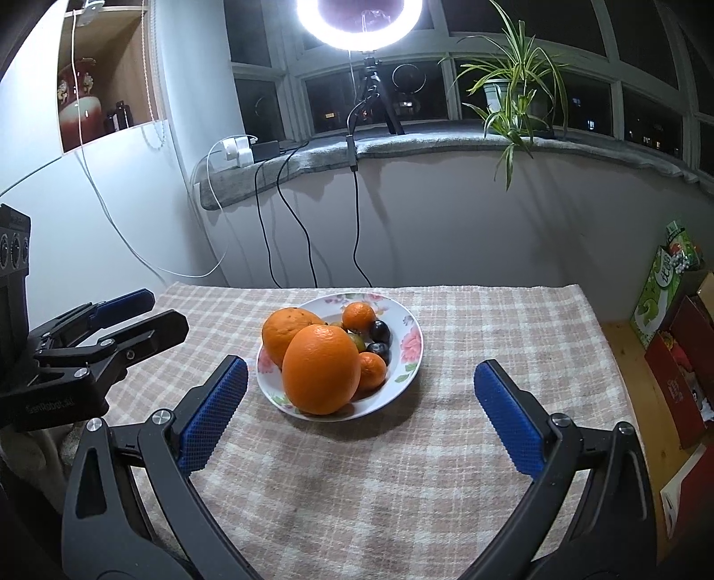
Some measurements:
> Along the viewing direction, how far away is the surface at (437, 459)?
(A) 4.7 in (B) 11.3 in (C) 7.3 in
C
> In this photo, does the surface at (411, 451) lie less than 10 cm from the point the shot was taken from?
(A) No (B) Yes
A
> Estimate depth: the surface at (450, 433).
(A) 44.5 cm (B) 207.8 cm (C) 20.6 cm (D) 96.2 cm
C
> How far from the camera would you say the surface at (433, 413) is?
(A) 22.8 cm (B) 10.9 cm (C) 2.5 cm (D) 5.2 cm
A
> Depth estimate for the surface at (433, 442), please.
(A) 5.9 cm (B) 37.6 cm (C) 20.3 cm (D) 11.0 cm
C
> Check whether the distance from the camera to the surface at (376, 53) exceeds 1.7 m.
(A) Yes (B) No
B
